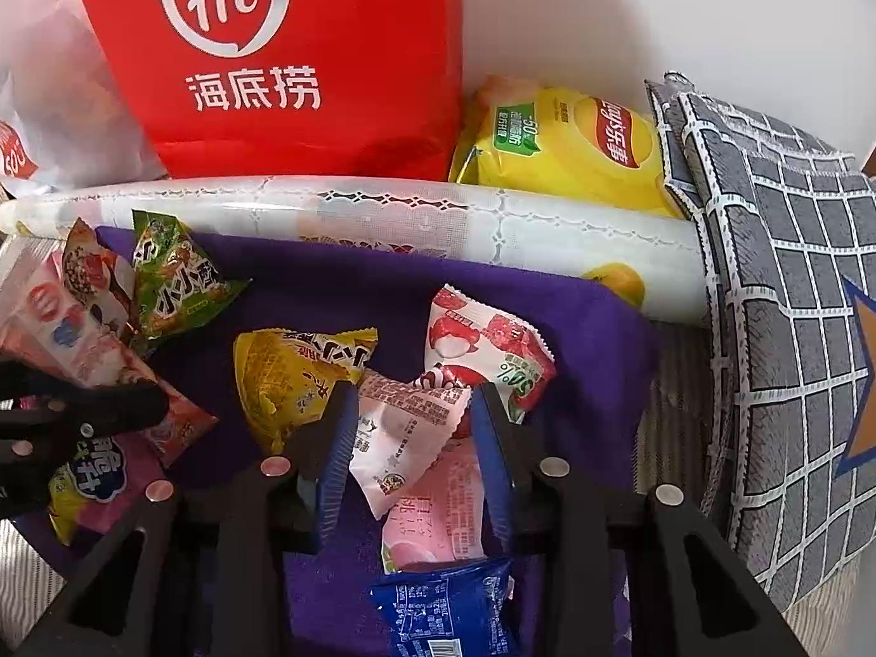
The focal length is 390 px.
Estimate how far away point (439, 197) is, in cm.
18.0
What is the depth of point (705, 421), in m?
0.164
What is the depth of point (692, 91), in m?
0.151
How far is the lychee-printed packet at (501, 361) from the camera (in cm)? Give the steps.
True span: about 5.8 cm
Endpoints: (429, 318), (546, 387)
Apparent span = sqrt((546 - 429)^2 + (387 - 318)^2) = 136 px
Depth = focal length * true span / apparent span = 390 * 5.8 / 136 = 16.6 cm
